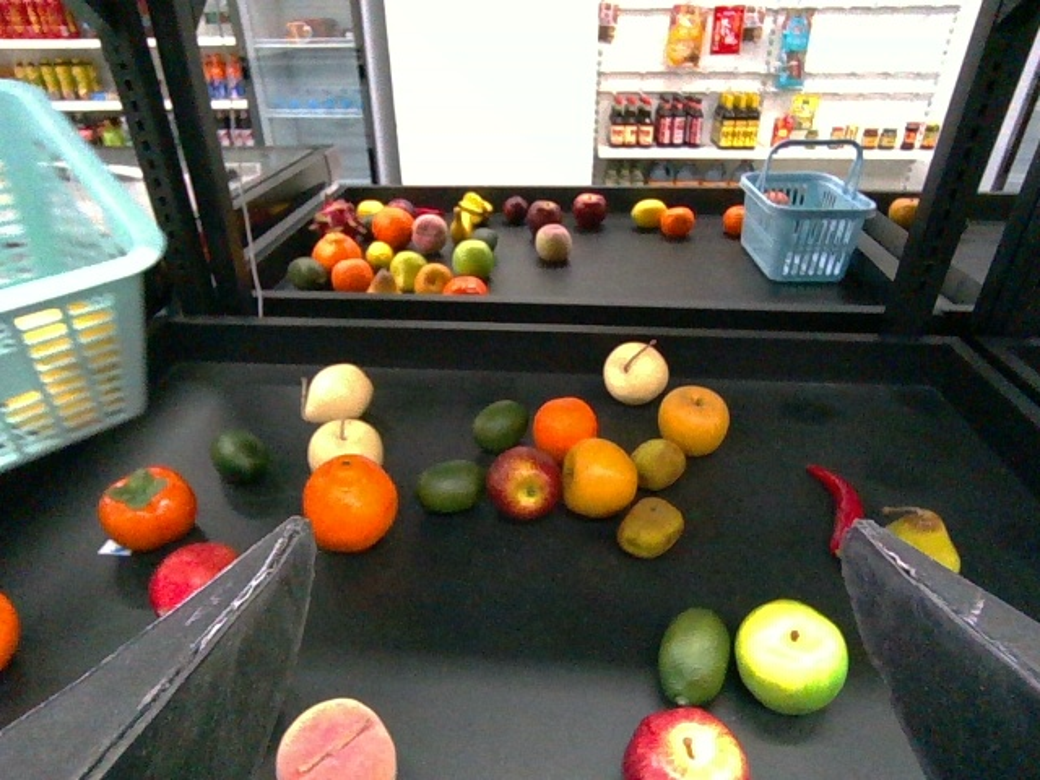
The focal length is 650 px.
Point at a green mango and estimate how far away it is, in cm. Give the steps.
Location: (694, 654)
Endpoints: (658, 657), (730, 657)
Size in the image = 730 - 658 = 72 px
True size ~ 5.8 cm
Distance from the camera = focal length * true size / size in the image = 650 * 5.8 / 72 = 52.4 cm
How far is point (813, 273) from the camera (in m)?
1.437
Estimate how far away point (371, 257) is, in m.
1.492
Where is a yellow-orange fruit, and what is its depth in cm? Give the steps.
Location: (598, 478)
Endpoints: (599, 437), (599, 517)
Size in the image = 517 - 437 = 80 px
True size ~ 8.9 cm
Distance from the camera = focal length * true size / size in the image = 650 * 8.9 / 80 = 72.3 cm
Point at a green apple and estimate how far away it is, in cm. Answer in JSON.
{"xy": [790, 654], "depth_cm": 50.3}
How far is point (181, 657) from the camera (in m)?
0.069
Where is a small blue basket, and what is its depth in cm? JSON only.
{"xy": [793, 220], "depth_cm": 136.0}
